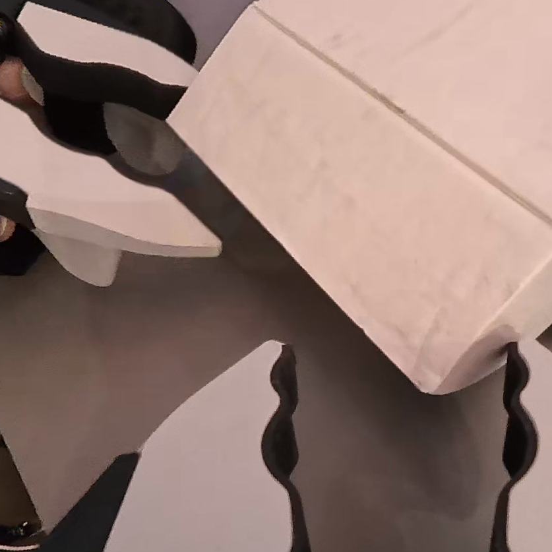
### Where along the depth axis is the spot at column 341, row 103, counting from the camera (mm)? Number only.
171

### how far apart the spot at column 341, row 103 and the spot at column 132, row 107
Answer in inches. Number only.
4

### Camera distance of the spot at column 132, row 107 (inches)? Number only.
10

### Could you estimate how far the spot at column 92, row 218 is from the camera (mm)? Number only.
191

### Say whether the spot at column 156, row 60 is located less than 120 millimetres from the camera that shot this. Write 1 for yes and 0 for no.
0

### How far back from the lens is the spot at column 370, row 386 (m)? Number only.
0.18

